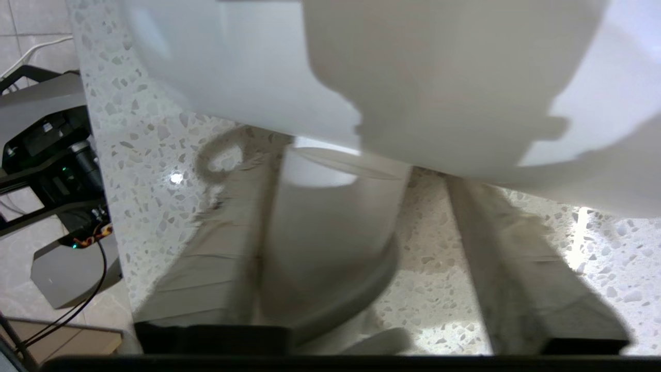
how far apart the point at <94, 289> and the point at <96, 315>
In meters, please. As the crow flies, the point at <94, 289> to the point at <96, 315> is 0.413m.
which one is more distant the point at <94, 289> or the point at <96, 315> Checking the point at <94, 289> against the point at <96, 315>, the farther from the camera turns out to be the point at <96, 315>.
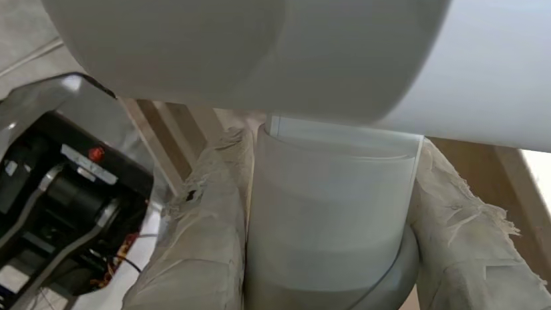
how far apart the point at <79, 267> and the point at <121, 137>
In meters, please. As the crow flies, the point at <79, 267> to the point at <121, 137> is 0.358m.
